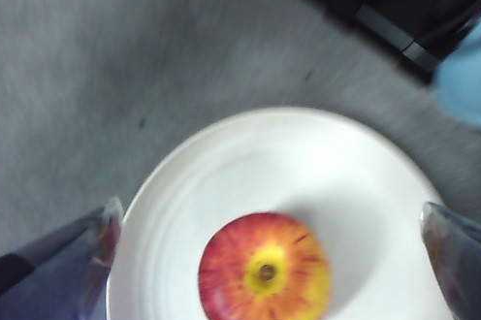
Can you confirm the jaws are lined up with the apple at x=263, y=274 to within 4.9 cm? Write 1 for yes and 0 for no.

0

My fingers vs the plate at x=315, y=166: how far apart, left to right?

Right: 2.7 cm

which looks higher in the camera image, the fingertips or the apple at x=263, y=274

The fingertips

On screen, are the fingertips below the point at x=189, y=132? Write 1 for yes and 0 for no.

1

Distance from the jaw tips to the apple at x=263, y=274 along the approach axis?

5.5 cm

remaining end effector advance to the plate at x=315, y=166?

13.5 cm

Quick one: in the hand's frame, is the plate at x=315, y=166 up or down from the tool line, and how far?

Down: 4.9 cm

